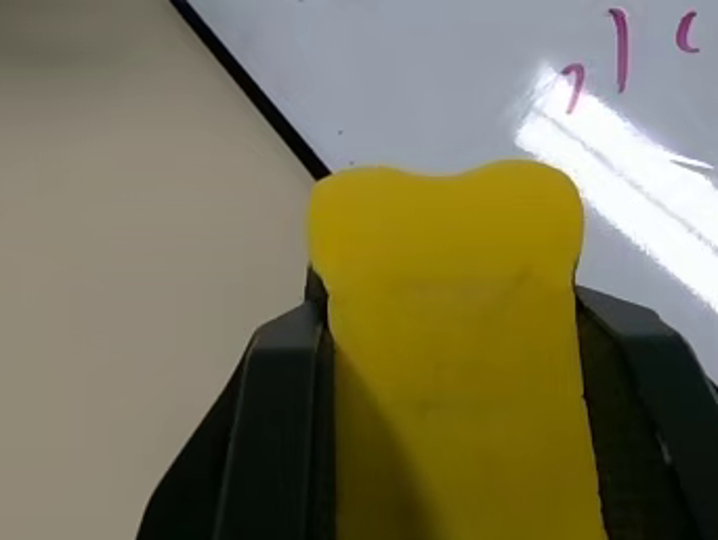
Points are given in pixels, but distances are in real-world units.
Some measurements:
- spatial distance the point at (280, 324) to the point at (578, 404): 32 millimeters
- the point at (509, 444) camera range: 81 millimeters
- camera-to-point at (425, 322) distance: 87 millimeters
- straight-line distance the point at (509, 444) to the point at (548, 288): 18 millimeters
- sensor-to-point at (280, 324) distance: 89 millimeters
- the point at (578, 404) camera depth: 83 millimeters
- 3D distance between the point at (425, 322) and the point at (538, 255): 15 millimeters
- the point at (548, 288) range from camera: 90 millimeters
